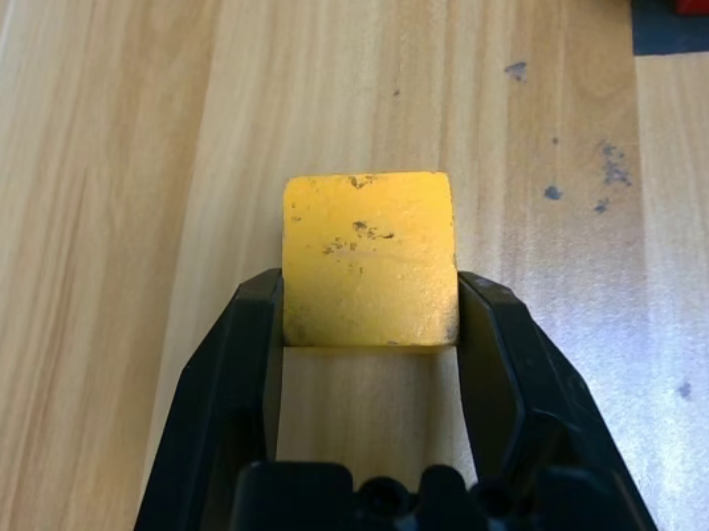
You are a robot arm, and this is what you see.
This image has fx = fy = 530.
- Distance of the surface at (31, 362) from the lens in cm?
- It's 16.1 cm away.
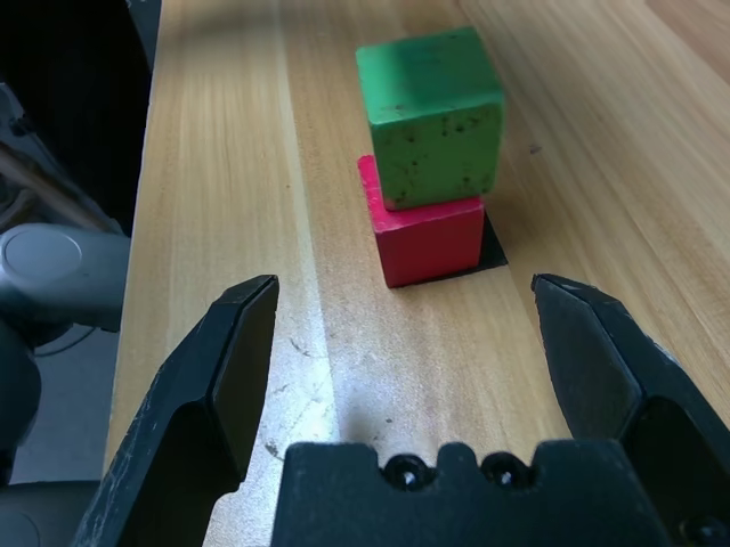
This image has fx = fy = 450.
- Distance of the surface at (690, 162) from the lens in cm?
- It's 19.9 cm away.
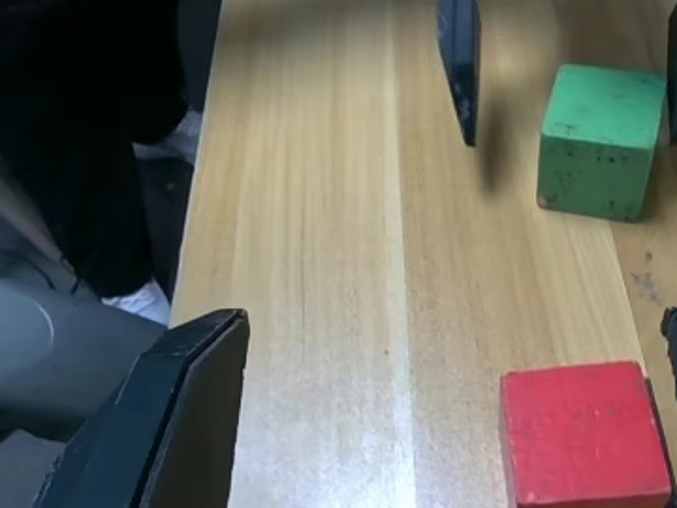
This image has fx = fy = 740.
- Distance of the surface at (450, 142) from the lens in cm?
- It's 32.0 cm away.
